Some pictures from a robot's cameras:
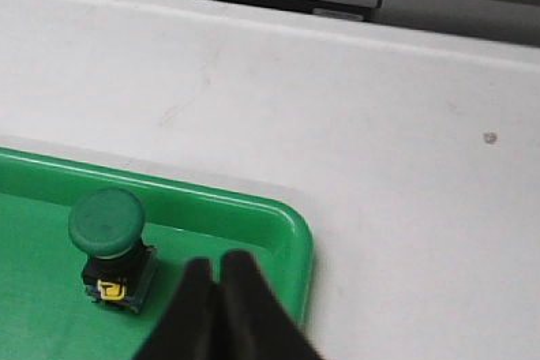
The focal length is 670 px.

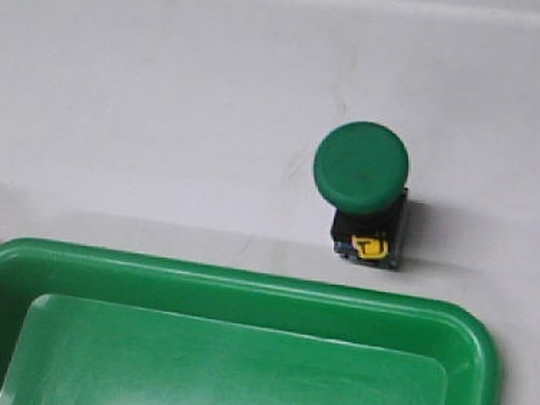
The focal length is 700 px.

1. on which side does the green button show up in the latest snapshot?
right
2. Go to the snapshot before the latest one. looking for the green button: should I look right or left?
left
